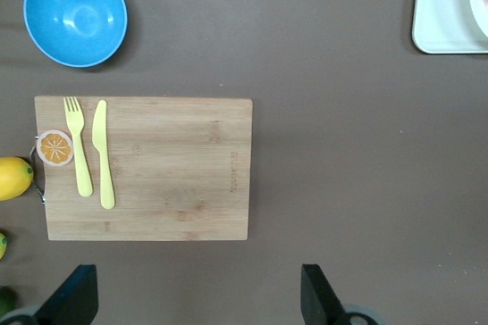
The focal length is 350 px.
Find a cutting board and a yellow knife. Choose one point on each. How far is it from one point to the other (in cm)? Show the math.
Cutting board: pixel (180, 150), depth ≈ 54.9 cm
Yellow knife: pixel (98, 128), depth ≈ 53.3 cm
Offset across the image ≈ 12.8 cm
Depth offset = 54.9 - 53.3 = 1.6 cm
Straight-line distance = sqrt(offset across the image^2 + depth offset^2) = sqrt(12.8^2 + 1.6^2) = 12.9 cm
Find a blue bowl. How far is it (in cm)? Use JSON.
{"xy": [74, 5], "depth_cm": 49.0}
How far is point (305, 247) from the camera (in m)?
0.61
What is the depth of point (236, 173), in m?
0.56
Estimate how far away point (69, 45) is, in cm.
49.6
